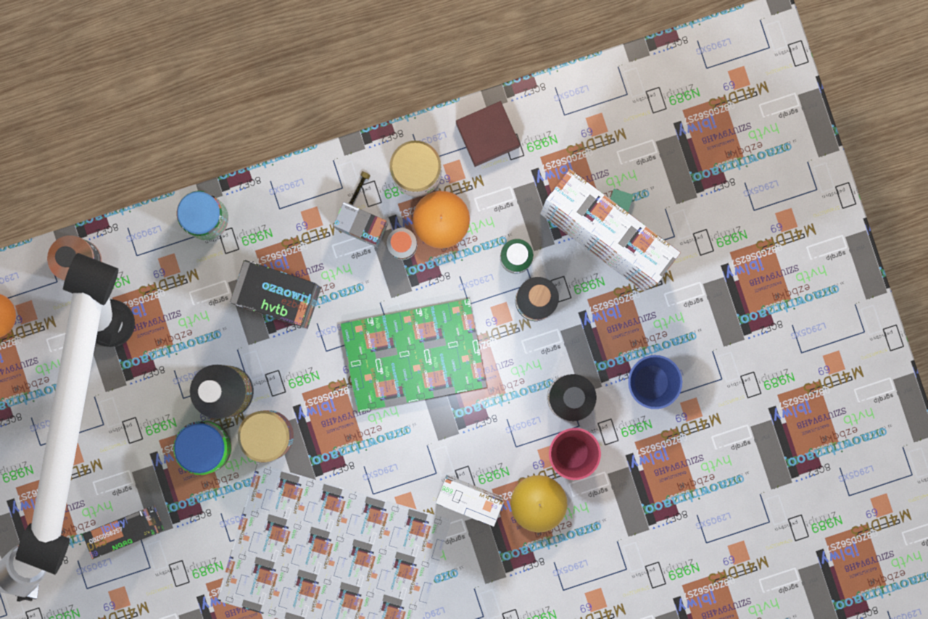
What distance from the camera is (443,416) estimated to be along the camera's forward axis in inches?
160.51

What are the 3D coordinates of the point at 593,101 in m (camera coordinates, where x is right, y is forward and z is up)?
(0.191, 4.091, 0.307)

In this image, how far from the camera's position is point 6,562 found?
3.834m

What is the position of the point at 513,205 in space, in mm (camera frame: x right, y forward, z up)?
(73, 4086, 153)

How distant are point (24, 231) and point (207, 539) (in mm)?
886

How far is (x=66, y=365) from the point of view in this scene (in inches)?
146.32

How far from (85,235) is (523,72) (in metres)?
0.969

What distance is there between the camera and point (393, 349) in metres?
4.056

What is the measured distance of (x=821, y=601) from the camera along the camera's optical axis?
406.9cm

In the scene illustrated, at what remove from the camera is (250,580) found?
4069 millimetres

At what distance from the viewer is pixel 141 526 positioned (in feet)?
12.772

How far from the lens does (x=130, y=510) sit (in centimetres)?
407.3

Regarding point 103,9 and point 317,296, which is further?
point 103,9

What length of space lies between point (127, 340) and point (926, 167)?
1468mm

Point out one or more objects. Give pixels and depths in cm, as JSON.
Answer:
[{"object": "bottle", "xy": [516, 256], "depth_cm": 397.5}, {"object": "can", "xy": [265, 435], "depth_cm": 396.6}]

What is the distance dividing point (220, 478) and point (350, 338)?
0.282 m
